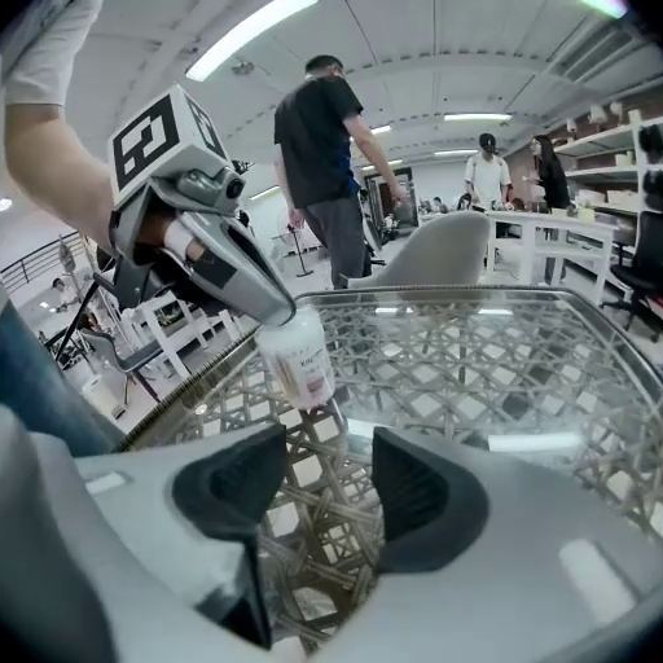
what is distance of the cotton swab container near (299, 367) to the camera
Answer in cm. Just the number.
15.0
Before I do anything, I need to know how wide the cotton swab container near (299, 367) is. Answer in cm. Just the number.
5.0
